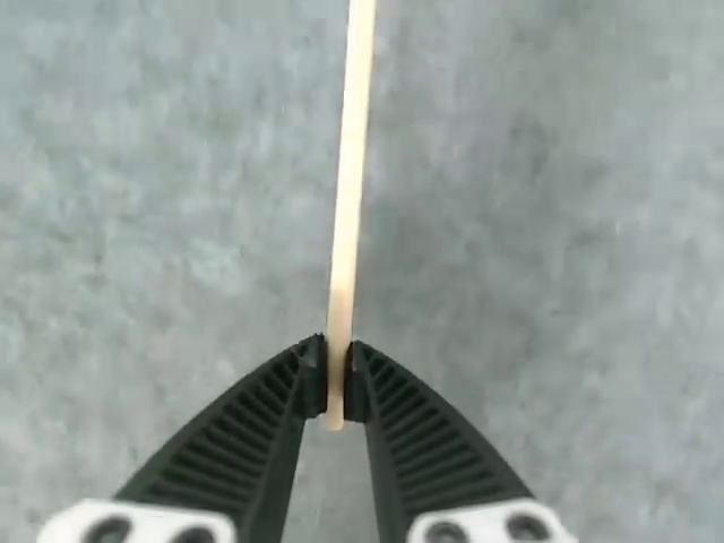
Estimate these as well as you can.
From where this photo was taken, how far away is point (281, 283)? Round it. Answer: 15 centimeters
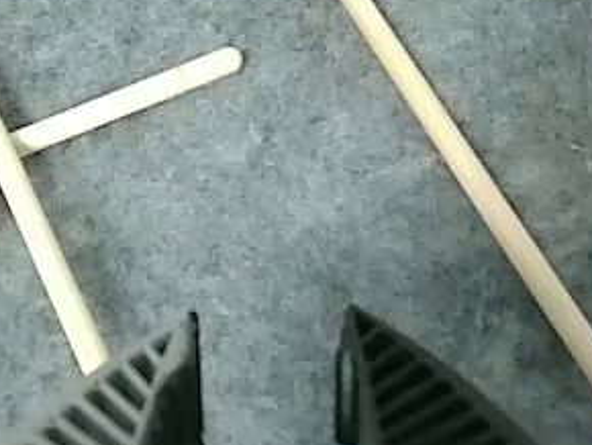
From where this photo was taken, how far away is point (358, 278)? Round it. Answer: 18 centimeters
